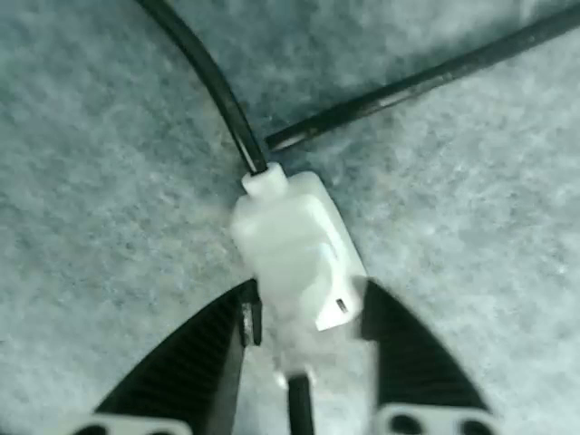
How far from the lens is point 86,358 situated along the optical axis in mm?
172

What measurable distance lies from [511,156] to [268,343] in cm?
11.0

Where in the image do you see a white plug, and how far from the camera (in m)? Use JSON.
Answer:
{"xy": [295, 241], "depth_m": 0.112}

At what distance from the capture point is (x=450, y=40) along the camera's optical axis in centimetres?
10.1

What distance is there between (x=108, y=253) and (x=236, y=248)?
0.044 metres

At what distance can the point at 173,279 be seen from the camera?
0.146m

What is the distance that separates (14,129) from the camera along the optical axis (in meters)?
0.116

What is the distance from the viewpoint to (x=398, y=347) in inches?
3.78

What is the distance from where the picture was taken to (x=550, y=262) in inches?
5.37

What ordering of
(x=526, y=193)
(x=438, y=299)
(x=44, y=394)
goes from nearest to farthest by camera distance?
(x=526, y=193) < (x=438, y=299) < (x=44, y=394)

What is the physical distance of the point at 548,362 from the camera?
16.4 centimetres

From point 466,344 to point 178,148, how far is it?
0.422 ft

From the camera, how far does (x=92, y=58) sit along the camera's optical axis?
0.105 metres

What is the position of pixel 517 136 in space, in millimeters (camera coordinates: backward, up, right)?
(-114, 23, 60)

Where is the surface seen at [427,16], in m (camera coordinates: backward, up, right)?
(-0.098, 0.048, 0.030)

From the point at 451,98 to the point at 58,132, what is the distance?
0.109 meters

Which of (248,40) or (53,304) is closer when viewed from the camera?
(248,40)

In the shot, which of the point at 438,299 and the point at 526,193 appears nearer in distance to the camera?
the point at 526,193
